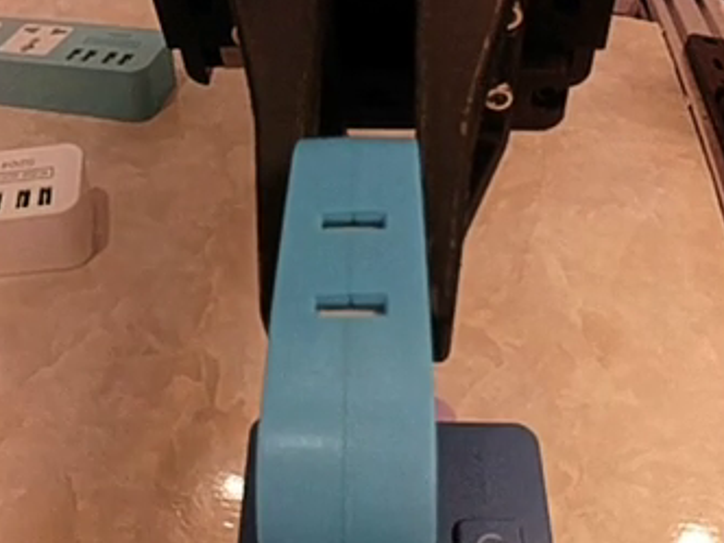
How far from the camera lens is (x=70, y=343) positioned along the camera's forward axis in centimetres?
27.9

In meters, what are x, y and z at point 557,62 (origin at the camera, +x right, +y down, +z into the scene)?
(0.043, -0.045, 0.162)

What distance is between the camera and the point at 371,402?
69 millimetres

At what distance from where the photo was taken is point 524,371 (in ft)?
0.927

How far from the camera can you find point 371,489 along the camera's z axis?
0.215 feet

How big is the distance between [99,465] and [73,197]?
4.39 inches

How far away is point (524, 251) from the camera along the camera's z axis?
13.05 inches

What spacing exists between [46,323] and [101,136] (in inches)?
5.14

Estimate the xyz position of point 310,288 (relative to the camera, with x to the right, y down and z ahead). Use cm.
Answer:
(-0.5, 0.2, 7.8)

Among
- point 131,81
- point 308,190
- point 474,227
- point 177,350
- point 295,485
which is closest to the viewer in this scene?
point 295,485

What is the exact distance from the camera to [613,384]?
0.280 meters

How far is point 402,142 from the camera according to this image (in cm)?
9.3

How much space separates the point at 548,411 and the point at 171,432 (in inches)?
5.22

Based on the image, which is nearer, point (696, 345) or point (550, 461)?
point (550, 461)

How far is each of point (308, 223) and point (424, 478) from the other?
0.032m

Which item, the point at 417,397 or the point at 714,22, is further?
the point at 714,22

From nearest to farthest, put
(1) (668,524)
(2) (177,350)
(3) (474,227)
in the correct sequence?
(1) (668,524) < (2) (177,350) < (3) (474,227)

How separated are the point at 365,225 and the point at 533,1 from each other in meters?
0.090

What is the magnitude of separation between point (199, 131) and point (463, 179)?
11.73 inches

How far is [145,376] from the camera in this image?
0.889 feet

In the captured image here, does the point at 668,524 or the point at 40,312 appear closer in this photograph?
the point at 668,524

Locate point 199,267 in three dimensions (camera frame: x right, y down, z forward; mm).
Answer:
(-67, -1, 313)

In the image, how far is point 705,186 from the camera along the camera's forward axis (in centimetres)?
37.7
